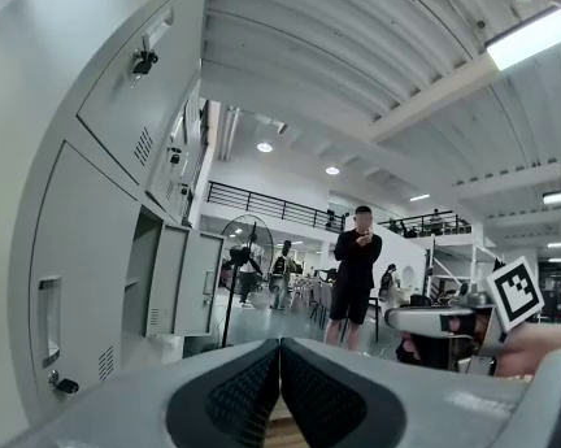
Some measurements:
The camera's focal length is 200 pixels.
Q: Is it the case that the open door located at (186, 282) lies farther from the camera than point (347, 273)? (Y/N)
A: N
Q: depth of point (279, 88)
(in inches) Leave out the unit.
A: 64.5
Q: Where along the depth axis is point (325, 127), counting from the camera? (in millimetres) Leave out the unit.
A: 1811
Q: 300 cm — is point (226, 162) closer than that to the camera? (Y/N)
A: N
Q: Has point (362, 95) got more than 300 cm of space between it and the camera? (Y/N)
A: N
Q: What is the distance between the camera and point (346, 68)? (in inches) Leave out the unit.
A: 54.3
